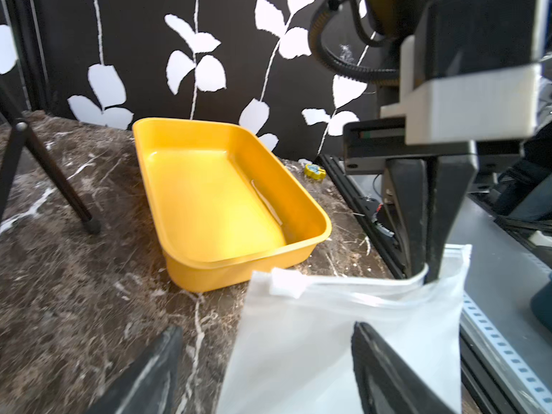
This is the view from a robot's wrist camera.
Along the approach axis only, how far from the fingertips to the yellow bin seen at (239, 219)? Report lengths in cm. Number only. 30.2
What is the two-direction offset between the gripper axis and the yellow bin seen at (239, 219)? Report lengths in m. left 0.042, then down 0.140
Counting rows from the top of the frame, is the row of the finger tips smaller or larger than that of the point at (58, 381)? smaller
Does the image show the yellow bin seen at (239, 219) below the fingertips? no
